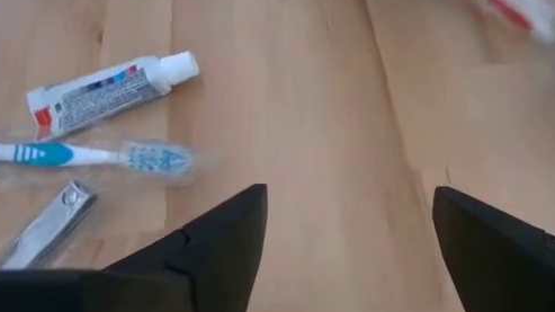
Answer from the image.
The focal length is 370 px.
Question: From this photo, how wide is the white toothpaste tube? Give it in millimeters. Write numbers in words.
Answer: twenty-seven millimetres

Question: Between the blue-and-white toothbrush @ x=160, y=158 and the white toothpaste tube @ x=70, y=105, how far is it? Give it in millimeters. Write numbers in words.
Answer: seventy-two millimetres

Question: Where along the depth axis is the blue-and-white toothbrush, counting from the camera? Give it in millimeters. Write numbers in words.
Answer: one hundred ninety-four millimetres

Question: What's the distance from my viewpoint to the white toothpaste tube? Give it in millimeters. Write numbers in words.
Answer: two hundred thirteen millimetres

